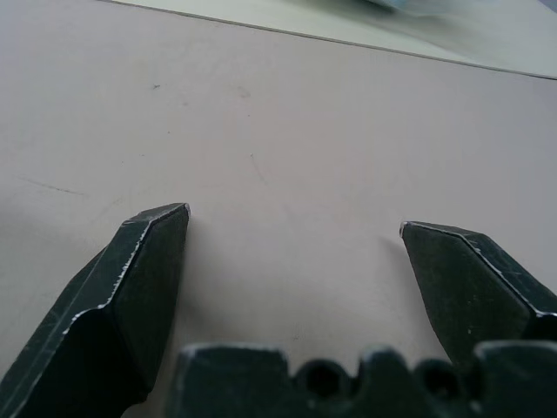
Prompt: Given 9 centimetres, is pixel 520,288 nearer the camera than that? Answer yes or no.
Response: yes

Prompt: Tell me which of pixel 329,214 and pixel 502,278 is more distant from the lens.
Response: pixel 329,214

Prompt: Distance of pixel 148,354 from the lens (centimetres)?
Response: 6.6 centimetres

Prompt: Which is nearer in depth, pixel 188,28 or pixel 130,220?
Response: pixel 130,220

Prompt: Depth estimate for pixel 420,268, please. Report lengths in centimetres.
Response: 9.0 centimetres

